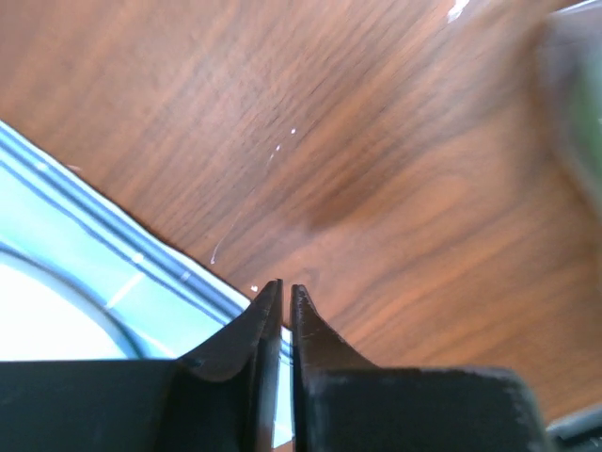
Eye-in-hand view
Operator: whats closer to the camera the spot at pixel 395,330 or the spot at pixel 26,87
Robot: The spot at pixel 26,87 is closest.
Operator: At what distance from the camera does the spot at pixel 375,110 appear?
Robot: I'd estimate 5.7 inches.
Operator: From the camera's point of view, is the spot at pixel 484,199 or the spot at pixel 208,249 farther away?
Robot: The spot at pixel 208,249 is the more distant one.
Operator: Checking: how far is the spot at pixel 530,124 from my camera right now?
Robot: I'd estimate 5.6 inches.
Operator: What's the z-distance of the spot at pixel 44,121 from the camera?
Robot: The spot at pixel 44,121 sits about 6.3 inches away.
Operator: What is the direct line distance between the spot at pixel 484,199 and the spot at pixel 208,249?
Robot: Somewhere around 5.2 inches.
